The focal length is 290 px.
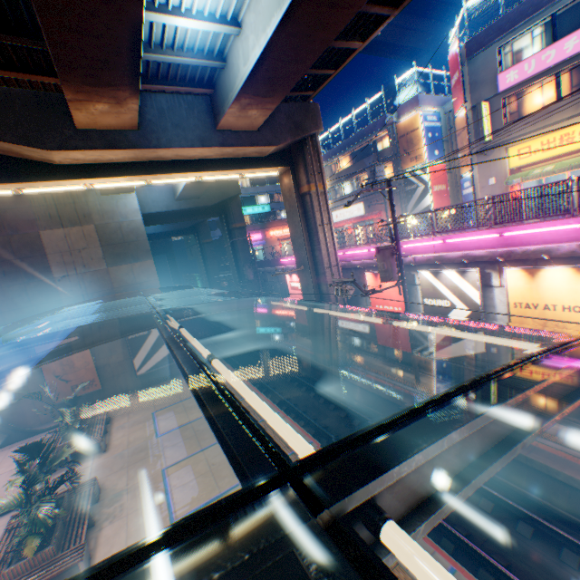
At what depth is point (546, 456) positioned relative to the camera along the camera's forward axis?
9109 mm

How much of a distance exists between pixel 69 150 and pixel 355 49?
12043mm

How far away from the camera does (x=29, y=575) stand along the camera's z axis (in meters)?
7.99

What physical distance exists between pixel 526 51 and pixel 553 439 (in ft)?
70.7

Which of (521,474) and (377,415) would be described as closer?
(521,474)

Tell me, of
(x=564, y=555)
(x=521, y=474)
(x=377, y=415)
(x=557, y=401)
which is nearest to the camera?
(x=557, y=401)

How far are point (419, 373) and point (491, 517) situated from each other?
716cm

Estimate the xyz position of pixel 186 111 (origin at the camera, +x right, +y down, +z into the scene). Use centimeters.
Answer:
(-455, -780, 1270)

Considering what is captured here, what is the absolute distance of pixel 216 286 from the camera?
41875mm

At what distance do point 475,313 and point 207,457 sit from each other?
12.6m

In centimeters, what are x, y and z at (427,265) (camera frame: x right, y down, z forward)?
(651, -118, 1375)

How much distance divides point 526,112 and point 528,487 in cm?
2084

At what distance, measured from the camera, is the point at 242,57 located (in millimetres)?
9875

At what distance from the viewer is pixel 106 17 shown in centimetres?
663

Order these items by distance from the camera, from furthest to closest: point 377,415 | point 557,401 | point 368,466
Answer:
point 377,415 > point 557,401 > point 368,466

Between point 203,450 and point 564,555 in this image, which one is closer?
point 564,555

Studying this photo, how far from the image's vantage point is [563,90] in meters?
16.5

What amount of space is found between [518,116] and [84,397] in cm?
3407

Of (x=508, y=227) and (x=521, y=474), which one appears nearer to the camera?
(x=521, y=474)

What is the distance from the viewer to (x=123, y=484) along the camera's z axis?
11680 mm

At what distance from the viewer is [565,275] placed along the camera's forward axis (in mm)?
8977

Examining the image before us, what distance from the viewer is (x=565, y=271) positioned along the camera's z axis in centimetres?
898

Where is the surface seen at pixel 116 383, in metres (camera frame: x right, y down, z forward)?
(-12.37, 6.69, 20.67)
